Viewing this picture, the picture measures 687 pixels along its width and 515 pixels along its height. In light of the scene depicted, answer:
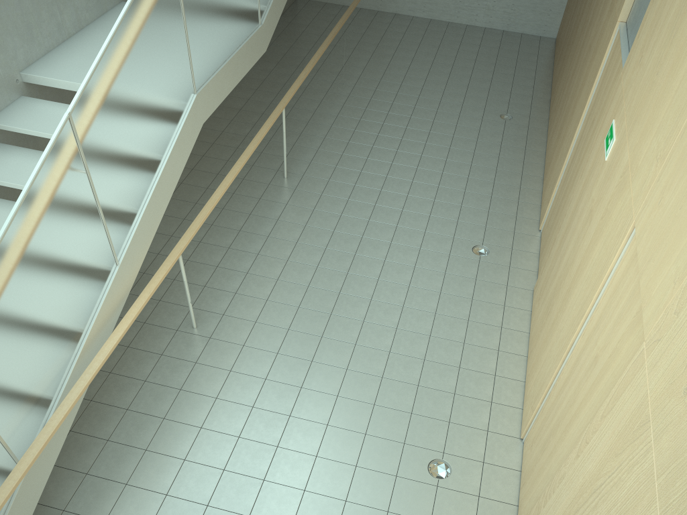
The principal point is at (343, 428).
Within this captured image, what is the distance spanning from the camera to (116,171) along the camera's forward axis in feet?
12.3

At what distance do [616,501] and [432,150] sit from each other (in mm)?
6379

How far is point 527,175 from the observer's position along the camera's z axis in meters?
7.17

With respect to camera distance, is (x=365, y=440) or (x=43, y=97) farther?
(x=43, y=97)

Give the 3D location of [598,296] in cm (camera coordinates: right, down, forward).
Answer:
(155, -80, 347)

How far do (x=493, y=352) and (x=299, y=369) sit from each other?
1806 mm

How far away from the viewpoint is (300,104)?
798cm

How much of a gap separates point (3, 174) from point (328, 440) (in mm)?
3223

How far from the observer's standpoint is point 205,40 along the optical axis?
447cm

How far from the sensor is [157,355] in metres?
5.04

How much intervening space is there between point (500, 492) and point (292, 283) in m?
2.92

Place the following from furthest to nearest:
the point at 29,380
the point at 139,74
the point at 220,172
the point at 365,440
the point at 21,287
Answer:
the point at 220,172
the point at 365,440
the point at 139,74
the point at 29,380
the point at 21,287

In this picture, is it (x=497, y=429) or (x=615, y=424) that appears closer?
(x=615, y=424)

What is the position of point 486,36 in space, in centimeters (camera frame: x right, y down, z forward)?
(246, -674, 980)

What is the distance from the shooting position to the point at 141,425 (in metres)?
4.58

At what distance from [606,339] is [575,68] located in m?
5.20

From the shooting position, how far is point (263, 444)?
179 inches

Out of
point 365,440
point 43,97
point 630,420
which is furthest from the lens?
point 43,97

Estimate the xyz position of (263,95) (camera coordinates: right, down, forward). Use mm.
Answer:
(-1137, -4718, 8085)

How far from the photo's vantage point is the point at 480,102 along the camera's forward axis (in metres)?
8.30

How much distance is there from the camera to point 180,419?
4.64 m

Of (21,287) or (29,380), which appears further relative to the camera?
(29,380)

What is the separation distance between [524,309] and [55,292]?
4.20 m
